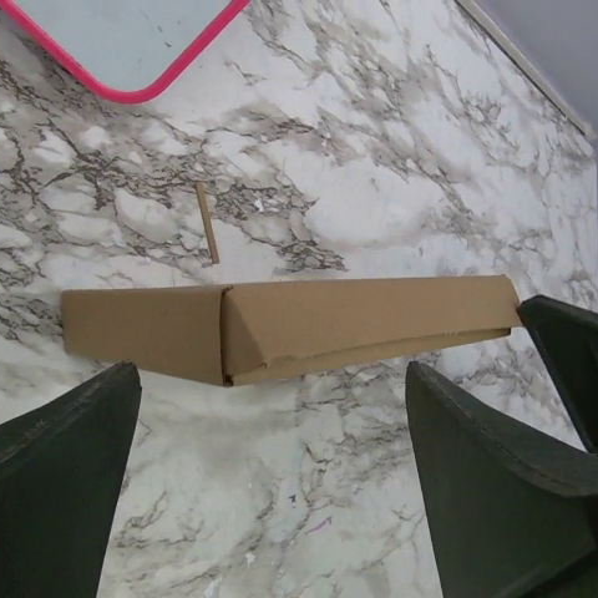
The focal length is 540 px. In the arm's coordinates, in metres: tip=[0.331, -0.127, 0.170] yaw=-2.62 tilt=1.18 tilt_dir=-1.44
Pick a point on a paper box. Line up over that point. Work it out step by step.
Paper box: at (227, 335)
Going straight down, the gripper lands at: (57, 379)
Error right in the picture ≈ 0.006 m
Error up in the picture ≈ 0.013 m
Picture right, in the arm's axes = (cos(yaw), sin(yaw)) = (cos(-2.62), sin(-2.62)) = (-0.867, -0.498)
Picture up, in the arm's axes = (-sin(yaw), cos(yaw)) = (0.498, -0.867)
Move = error right × picture right + error up × picture up = 0.006 × (-0.867, -0.498) + 0.013 × (0.498, -0.867) = (0.001, -0.014) m
New position = tip + move = (0.331, -0.127) + (0.001, -0.014) = (0.332, -0.141) m
Length of the move = √(0.001² + (-0.014)²) = 0.014 m
Lined up to begin with (within 0.02 m)? 0.014 < 0.02, so yes
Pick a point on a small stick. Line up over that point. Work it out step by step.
Small stick: at (201, 196)
Going straight down, the gripper lands at: (57, 379)
Error right in the picture ≈ 0.076 m
Error up in the picture ≈ 0.110 m
Picture right, in the arm's axes = (cos(yaw), sin(yaw)) = (cos(-2.62), sin(-2.62)) = (-0.867, -0.498)
Picture up, in the arm's axes = (-sin(yaw), cos(yaw)) = (0.498, -0.867)
Move = error right × picture right + error up × picture up = 0.076 × (-0.867, -0.498) + 0.110 × (0.498, -0.867) = (-0.011, -0.133) m
New position = tip + move = (0.331, -0.127) + (-0.011, -0.133) = (0.320, -0.260) m
Length of the move = √((-0.011)² + (-0.133)²) = 0.133 m
Lined up to begin with (within 0.02 m)? 0.133 ≥ 0.02, so no
